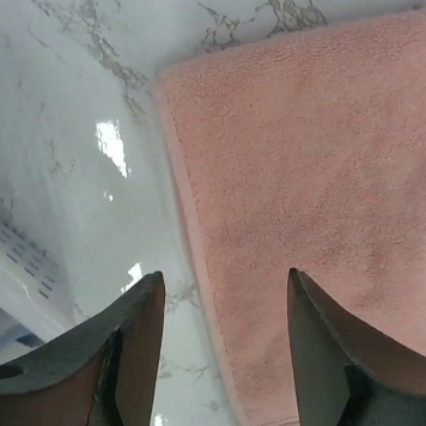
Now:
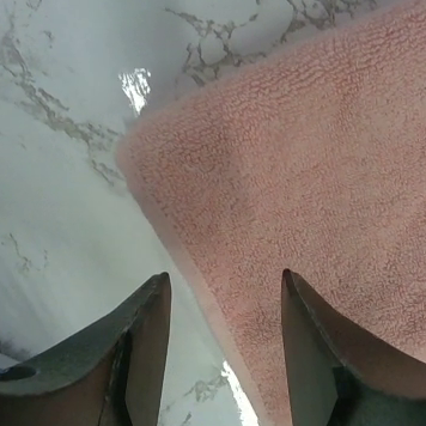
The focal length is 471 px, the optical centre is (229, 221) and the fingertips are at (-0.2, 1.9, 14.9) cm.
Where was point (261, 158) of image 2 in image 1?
[245, 104]
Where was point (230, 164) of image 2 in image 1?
[224, 104]
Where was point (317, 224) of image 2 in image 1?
[274, 164]
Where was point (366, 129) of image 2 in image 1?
[314, 99]
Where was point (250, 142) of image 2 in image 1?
[240, 91]
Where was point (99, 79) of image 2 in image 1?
[145, 39]
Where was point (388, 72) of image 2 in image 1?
[330, 60]
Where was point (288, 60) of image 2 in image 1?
[271, 43]
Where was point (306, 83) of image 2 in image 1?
[280, 58]
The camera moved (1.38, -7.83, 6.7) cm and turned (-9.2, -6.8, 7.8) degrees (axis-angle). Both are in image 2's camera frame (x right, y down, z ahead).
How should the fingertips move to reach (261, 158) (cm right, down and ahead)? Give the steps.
Same point in image 1: (245, 104)
Lens distortion: small
With the camera's turn undone = (245, 104) rotated by (9.2, 6.8, -7.8) degrees = (281, 13)
Shift in y = 13 - 158 = -145 px
Pixels from centre = 13 - 221 = -208 px
Depth = (focal length · move down - pixels from centre · move ahead) / shift = (471 · (-7.83) - (-208) · 6.7) / (-145) = (-3687.93 - (-1393.6)) / (-145) = -2294.33 / (-145) = 15.8 cm
Right of the camera = (x - centre x) · depth / focal length = (261 - 229) · 15.8 / 471 = 1.1 cm
Down from the camera = (y - centre y) · depth / focal length = (158 - 221) · 15.8 / 471 = -2.1 cm
From the fingertips = (right, down, depth) - fingertips = (1.1, -2.1, 15.8) - (-0.2, 1.9, 14.9) = (1.3, -4.0, 0.9) cm
If I closed now, would that point be between the fingertips? no
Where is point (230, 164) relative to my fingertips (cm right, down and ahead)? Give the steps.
Same point in image 1: (224, 104)
Lens distortion: small
With the camera's turn undone = (224, 104) rotated by (9.2, 6.8, -7.8) degrees = (259, 17)
Shift in y = 17 - 164 = -147 px
Pixels from centre = 17 - 221 = -204 px
Depth = (focal length · move down - pixels from centre · move ahead) / shift = (471 · (-7.83) - (-204) · 6.7) / (-147) = (-3687.93 - (-1366.8)) / (-147) = -2321.13 / (-147) = 15.8 cm
Right of the camera = (x - centre x) · depth / focal length = (230 - 229) · 15.8 / 471 = 0.0 cm
Down from the camera = (y - centre y) · depth / focal length = (164 - 221) · 15.8 / 471 = -1.9 cm
From the fingertips = (right, down, depth) - fingertips = (0.0, -1.9, 15.8) - (-0.2, 1.9, 14.9) = (0.2, -3.8, 0.9) cm
If I closed now, would that point be between the fingertips? no
